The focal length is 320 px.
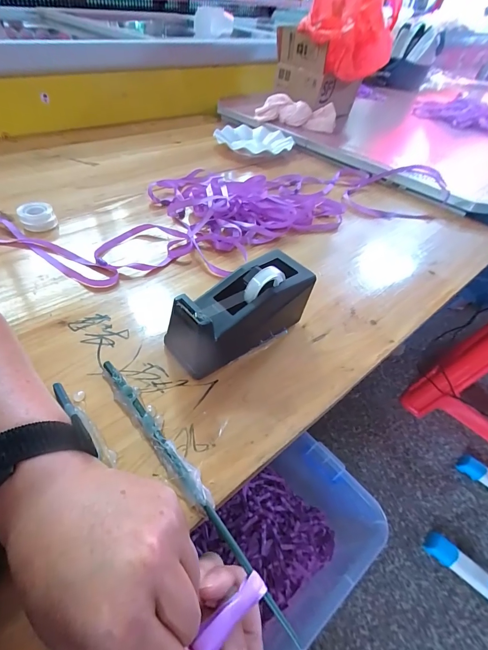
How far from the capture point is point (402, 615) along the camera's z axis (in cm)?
79.8

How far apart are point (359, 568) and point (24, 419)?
68.8 cm

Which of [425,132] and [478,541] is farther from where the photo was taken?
[425,132]

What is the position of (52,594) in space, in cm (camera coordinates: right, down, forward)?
(-8.5, 11.9, 12.5)

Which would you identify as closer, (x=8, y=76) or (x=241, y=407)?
(x=241, y=407)

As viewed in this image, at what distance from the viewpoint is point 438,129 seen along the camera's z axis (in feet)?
3.86

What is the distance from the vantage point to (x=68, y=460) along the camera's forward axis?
16.9 cm

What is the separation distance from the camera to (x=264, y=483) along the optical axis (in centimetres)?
83.8

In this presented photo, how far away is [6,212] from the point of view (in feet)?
1.44

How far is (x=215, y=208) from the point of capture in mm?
481

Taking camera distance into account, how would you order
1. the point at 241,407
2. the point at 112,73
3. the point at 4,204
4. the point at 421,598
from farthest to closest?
1. the point at 421,598
2. the point at 112,73
3. the point at 4,204
4. the point at 241,407

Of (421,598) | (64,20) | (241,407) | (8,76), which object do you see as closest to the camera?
(241,407)

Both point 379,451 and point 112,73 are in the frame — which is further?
point 379,451

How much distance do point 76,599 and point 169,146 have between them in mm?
840

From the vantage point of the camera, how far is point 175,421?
26.5 cm

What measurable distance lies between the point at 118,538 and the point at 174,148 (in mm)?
814

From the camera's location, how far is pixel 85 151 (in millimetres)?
635

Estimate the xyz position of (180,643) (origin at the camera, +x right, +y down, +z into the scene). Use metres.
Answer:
(-0.030, 0.144, 0.136)

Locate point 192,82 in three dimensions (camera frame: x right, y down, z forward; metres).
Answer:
(-0.161, -0.697, 0.910)

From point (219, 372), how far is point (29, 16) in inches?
66.49

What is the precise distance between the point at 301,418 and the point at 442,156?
1299 mm

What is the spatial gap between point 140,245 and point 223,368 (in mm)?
254

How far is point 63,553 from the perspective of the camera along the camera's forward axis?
0.437 ft
